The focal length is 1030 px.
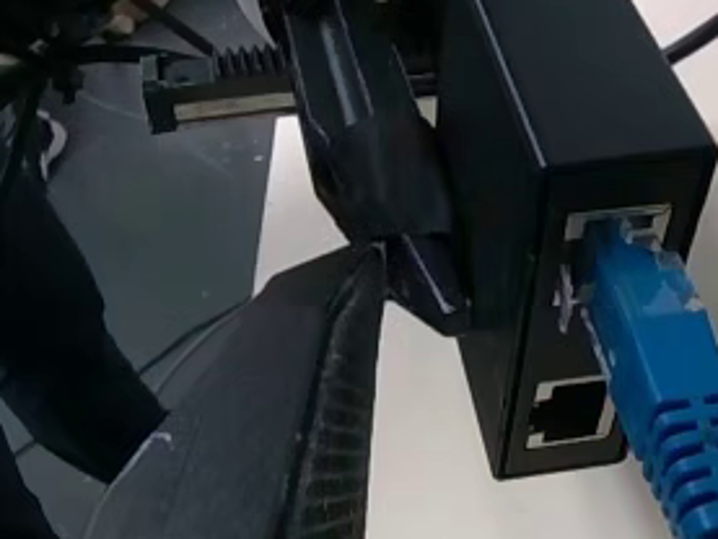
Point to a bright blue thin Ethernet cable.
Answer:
[693,441]

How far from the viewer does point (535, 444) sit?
0.138 metres

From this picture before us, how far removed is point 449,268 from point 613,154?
3.6 centimetres

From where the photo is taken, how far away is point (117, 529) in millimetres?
65

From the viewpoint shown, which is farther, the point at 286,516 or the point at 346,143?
the point at 346,143

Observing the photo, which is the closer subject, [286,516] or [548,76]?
[286,516]

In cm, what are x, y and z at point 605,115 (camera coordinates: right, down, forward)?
(2.7, -1.7, 11.0)

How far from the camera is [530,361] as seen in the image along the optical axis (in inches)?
4.94

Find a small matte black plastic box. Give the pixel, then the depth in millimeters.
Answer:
[571,182], 106 millimeters

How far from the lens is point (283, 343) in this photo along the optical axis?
81 mm

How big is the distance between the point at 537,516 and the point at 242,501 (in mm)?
176

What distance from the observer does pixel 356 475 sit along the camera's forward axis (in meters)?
0.085

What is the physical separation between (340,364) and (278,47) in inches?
4.45

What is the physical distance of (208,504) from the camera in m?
0.065

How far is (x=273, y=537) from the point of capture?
6.3 centimetres

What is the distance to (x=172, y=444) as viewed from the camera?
0.231 ft

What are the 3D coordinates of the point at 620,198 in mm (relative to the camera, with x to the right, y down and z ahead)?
(28, -8, 108)

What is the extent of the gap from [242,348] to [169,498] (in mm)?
16

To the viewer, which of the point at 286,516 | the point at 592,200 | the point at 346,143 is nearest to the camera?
the point at 286,516
